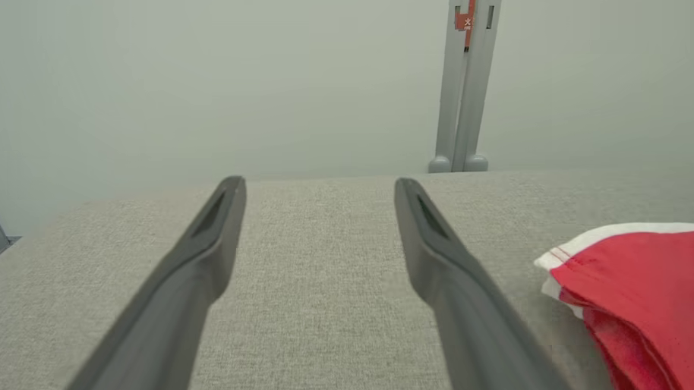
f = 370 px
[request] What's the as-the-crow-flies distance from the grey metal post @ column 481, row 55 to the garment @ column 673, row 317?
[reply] 0.510 m.
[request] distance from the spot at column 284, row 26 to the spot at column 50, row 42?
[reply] 0.405 m.
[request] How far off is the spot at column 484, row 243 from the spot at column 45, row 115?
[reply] 0.770 m.
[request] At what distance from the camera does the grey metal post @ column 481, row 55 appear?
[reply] 0.613 m.
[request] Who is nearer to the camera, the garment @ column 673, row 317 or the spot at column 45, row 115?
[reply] The garment @ column 673, row 317.
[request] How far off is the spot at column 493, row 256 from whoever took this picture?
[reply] 0.280 m.
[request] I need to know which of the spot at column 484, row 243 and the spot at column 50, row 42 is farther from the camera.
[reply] The spot at column 50, row 42.
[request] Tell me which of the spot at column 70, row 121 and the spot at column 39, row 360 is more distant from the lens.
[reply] The spot at column 70, row 121.
